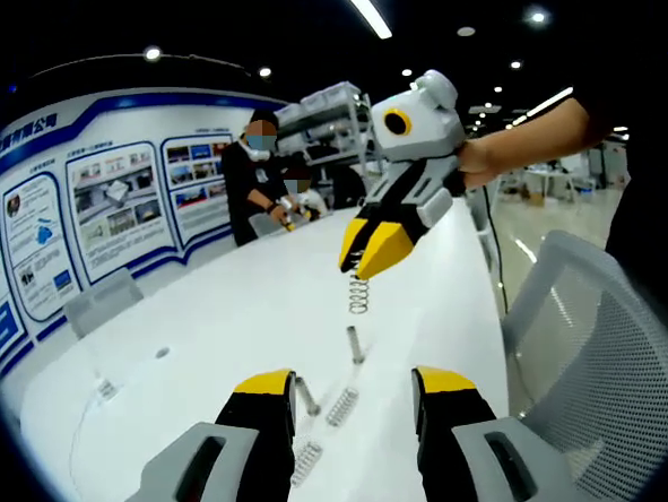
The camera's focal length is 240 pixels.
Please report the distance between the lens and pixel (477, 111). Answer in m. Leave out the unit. 4.40
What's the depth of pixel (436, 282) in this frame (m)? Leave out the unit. 0.46
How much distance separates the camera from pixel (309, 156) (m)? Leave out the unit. 2.33
